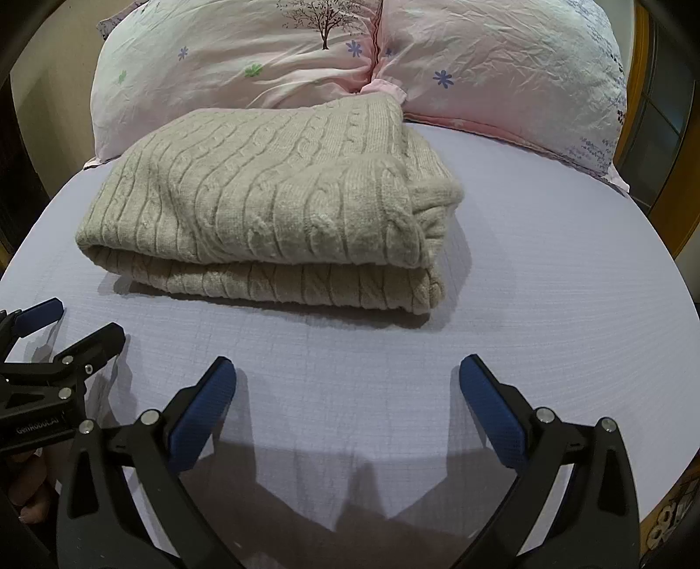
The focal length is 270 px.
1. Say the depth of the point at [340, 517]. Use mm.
about 79 millimetres
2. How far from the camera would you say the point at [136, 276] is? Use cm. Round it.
about 13 centimetres
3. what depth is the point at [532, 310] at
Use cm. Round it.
about 14 centimetres
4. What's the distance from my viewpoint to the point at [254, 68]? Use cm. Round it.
about 26 centimetres
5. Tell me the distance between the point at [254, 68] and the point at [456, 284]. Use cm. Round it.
about 38 centimetres
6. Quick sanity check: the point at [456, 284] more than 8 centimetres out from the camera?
yes
